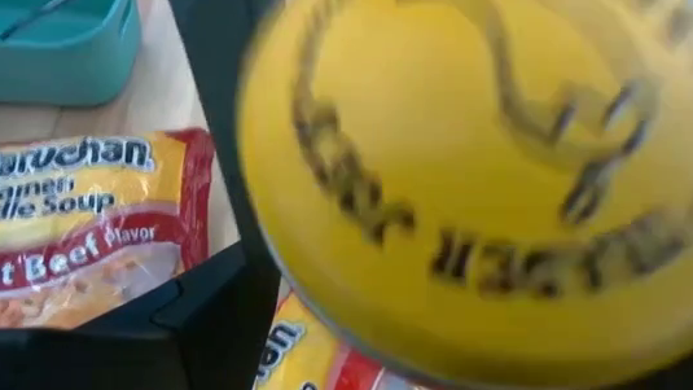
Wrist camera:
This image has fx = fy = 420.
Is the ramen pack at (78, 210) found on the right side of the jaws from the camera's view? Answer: No
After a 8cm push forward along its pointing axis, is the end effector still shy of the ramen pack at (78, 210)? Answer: No
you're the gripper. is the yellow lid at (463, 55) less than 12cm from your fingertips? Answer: Yes
